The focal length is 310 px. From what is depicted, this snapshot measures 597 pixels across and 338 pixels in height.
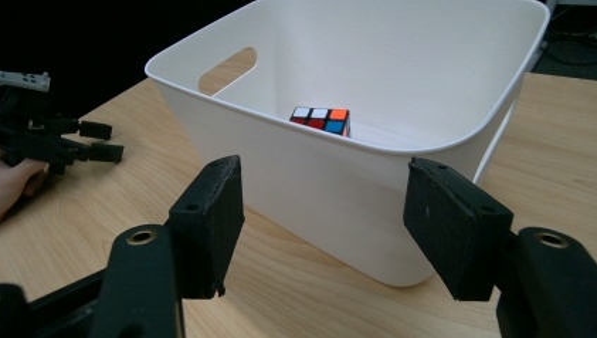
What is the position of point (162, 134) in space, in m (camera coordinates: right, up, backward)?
(-0.203, 0.052, -0.458)

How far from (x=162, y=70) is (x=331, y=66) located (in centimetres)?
17.5

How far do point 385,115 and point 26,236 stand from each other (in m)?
0.43

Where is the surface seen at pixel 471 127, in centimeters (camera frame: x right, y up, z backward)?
(15.6, 3.8, -27.7)

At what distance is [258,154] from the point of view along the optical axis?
0.659 ft

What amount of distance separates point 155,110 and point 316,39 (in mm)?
321

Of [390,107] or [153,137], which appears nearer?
[390,107]

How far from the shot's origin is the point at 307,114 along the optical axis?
11.97 inches

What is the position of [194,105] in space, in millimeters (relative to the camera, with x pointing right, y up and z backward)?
(-72, 44, -213)

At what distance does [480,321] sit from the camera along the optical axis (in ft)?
0.68

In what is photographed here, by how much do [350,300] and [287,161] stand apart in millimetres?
124

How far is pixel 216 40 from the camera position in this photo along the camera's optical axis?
0.993 feet

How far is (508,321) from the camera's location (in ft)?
0.21

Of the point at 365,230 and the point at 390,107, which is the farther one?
the point at 390,107

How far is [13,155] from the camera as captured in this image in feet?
1.20

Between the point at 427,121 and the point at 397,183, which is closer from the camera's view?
the point at 397,183

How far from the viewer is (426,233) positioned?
9.1cm

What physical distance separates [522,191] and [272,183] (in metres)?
0.22

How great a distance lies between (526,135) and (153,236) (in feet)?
1.21

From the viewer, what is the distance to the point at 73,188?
40.4 cm

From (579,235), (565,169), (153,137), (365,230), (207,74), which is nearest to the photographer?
(365,230)

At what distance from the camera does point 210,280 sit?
7.5cm

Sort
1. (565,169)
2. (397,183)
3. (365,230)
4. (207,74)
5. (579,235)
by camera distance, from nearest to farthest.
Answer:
(397,183), (365,230), (579,235), (565,169), (207,74)
